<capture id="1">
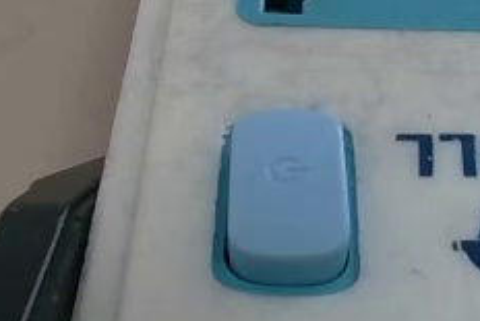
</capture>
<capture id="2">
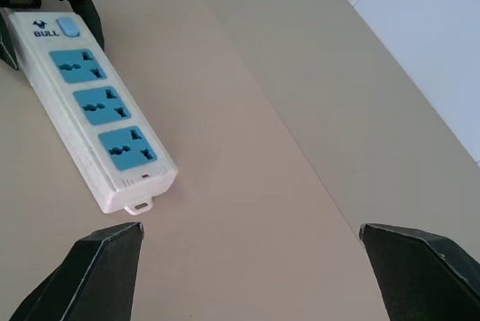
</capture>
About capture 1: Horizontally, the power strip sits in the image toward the right.
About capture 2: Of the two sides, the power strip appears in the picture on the left.
